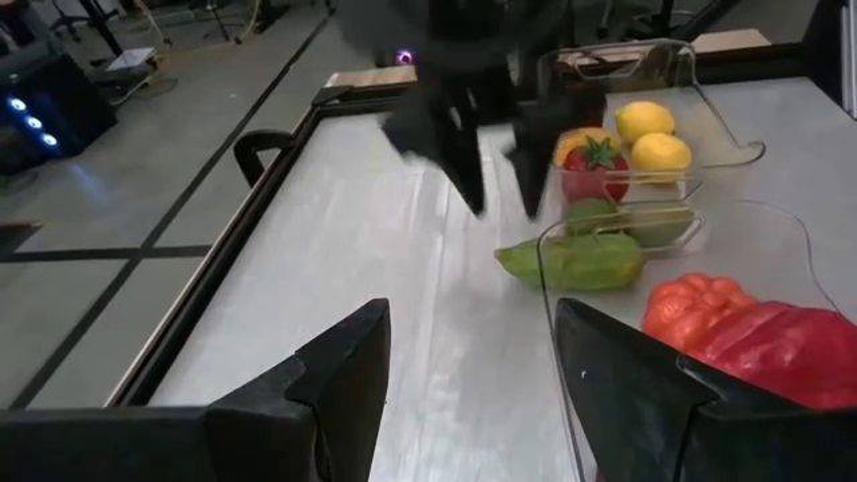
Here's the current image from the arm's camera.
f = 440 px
So how far away from us is the green fruit at x=593, y=208 in this picture? No need to be exact. Reply in plain English. Answer: Somewhere near 40 cm.
Looking at the green fruit at x=593, y=208, how wide is it? No need to be exact. Reply in plain English. Answer: My estimate is 5 cm.
